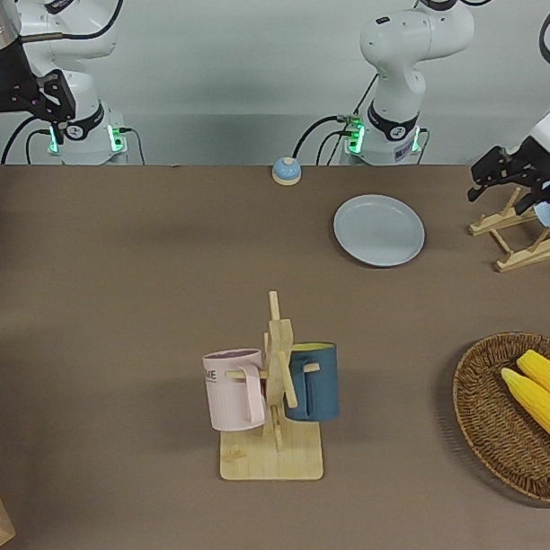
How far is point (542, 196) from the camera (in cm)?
90.8
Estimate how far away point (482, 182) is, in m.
0.889
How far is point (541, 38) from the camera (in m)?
0.772
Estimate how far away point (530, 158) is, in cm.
82.6
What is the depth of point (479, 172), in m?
0.872
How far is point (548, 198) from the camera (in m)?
0.903
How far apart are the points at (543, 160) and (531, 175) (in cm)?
5.6
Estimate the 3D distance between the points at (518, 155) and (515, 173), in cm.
3.2
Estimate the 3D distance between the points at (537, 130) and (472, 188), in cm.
17.1
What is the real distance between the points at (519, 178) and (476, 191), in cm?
6.8
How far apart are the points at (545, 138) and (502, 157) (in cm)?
9.4
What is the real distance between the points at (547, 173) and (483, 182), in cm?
9.2
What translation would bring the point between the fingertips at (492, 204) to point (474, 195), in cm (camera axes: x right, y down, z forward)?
-4.3, -1.2, -2.6
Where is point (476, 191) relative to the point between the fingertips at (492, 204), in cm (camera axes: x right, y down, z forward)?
-4.1, -1.7, -3.2
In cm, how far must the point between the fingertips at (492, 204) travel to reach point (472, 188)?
5.9
